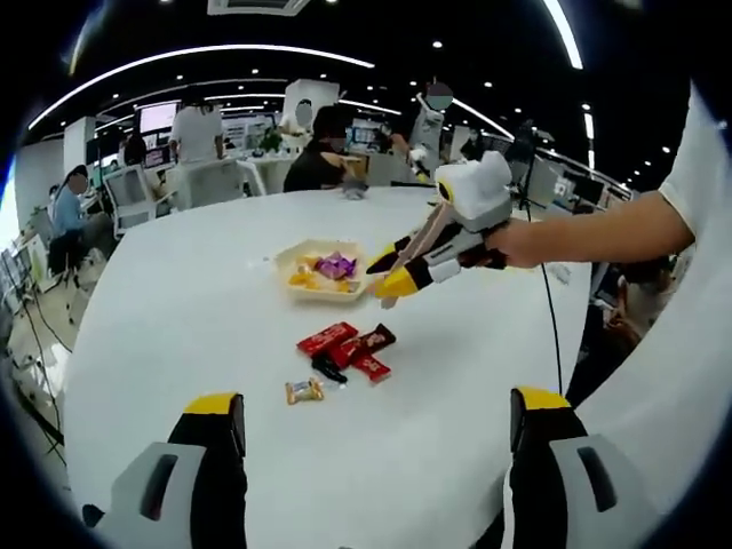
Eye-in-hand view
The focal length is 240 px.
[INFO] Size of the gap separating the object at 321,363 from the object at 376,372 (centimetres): 2 cm
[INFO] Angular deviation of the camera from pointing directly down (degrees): 59°
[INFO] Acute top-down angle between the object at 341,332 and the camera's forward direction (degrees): 44°
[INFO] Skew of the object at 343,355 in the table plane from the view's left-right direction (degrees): 36°
